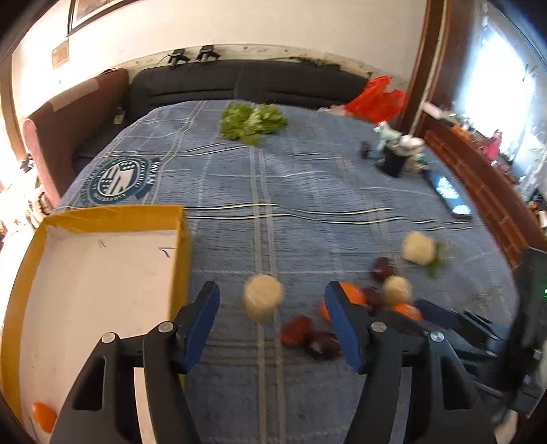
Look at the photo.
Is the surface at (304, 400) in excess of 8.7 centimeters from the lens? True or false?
True
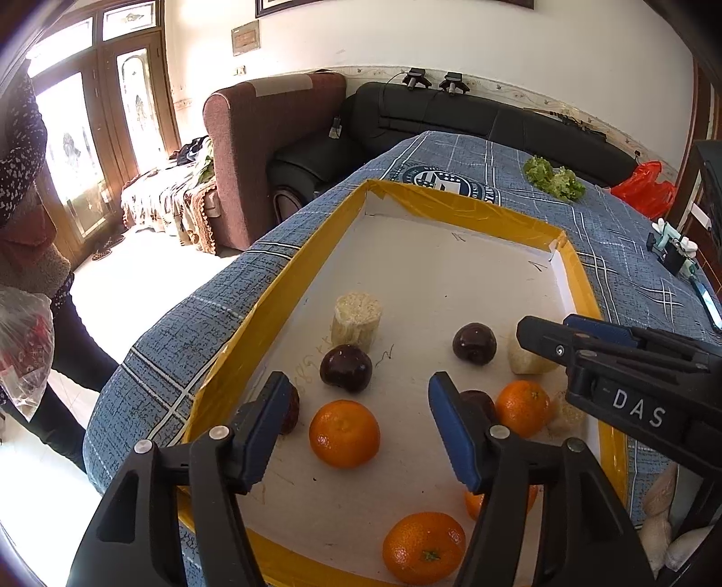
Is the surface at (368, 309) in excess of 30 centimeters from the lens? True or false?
False
